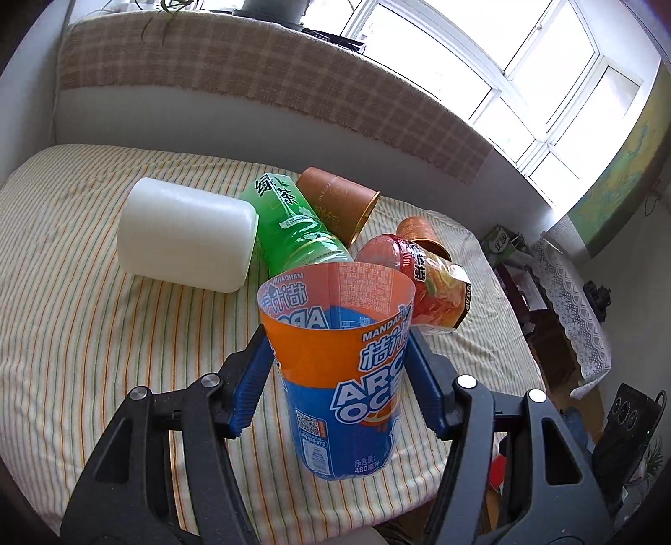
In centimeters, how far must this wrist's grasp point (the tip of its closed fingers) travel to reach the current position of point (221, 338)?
9.5

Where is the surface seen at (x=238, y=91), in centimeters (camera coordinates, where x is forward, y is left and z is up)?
(31.2, 15.1, 26.8)

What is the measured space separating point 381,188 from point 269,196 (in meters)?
0.37

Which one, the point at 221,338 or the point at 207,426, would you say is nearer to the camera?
the point at 207,426

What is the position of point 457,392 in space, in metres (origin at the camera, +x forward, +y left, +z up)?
(0.072, -0.040, -0.042)

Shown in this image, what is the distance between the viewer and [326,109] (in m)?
0.37

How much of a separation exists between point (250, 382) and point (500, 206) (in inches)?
32.77

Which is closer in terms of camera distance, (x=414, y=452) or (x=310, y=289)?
(x=310, y=289)

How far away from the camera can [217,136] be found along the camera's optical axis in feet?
1.18

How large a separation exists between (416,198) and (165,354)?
1.878 feet

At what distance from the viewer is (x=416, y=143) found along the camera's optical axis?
457 millimetres

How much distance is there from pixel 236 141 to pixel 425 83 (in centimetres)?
114.7

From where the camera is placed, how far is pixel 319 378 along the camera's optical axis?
8.4 cm

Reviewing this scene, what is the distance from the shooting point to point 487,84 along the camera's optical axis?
1016 millimetres

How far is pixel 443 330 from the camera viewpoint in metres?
0.23

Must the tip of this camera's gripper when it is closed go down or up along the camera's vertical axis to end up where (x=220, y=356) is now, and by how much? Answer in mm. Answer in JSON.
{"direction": "down", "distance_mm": 30}

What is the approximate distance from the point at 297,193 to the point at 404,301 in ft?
0.52

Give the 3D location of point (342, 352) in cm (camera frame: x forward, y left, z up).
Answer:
(7.9, -0.2, -2.7)

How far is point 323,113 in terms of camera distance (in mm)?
378

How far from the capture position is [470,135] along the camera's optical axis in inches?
18.05

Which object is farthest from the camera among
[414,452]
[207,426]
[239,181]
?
[239,181]

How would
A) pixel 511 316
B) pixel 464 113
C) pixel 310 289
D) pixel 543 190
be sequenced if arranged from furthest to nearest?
pixel 543 190 → pixel 464 113 → pixel 511 316 → pixel 310 289

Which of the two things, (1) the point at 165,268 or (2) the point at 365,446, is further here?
(1) the point at 165,268

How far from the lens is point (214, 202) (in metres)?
0.16

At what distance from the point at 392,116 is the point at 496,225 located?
0.57 m

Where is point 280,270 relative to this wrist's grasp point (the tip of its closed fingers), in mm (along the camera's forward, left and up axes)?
(54, 40, 31)

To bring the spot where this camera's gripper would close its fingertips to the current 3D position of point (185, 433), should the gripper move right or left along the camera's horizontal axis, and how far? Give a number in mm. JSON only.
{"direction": "left", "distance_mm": 42}
